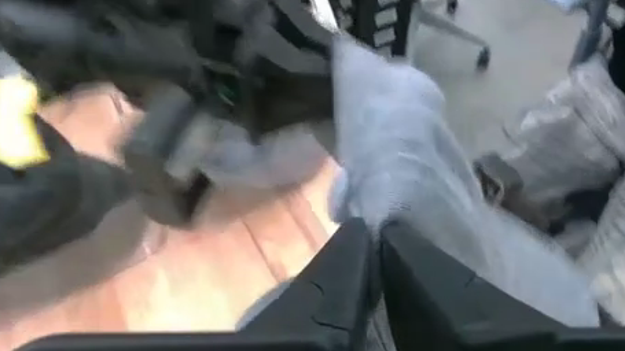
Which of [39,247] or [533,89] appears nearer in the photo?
[39,247]

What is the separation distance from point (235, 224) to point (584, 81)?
2.448 ft

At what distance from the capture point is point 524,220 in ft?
1.47

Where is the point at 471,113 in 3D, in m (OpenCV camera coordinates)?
(0.588, -0.231, 1.614)

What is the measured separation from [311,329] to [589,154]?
922 mm

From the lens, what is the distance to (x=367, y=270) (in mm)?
84

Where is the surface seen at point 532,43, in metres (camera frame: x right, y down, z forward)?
(0.939, -0.566, 1.840)

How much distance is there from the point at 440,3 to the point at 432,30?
0.23 metres

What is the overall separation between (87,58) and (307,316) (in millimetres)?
200

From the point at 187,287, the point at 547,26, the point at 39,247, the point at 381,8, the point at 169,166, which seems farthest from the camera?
the point at 547,26

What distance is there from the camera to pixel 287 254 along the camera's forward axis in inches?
18.06

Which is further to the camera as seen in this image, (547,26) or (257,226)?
(547,26)

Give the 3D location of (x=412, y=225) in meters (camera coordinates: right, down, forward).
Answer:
(0.025, 0.012, 0.110)

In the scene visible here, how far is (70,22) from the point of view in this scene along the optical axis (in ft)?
0.68

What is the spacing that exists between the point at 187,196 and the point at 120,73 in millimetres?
77

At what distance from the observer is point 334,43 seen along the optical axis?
0.693ft

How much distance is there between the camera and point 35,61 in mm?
225

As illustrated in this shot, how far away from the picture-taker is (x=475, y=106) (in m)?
1.63

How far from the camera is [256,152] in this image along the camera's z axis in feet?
1.33

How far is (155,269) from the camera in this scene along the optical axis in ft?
1.50

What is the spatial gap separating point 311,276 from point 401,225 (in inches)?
1.34

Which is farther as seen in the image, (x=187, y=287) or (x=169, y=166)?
(x=187, y=287)

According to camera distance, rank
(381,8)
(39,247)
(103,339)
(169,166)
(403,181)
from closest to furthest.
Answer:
(103,339) < (403,181) < (169,166) < (39,247) < (381,8)
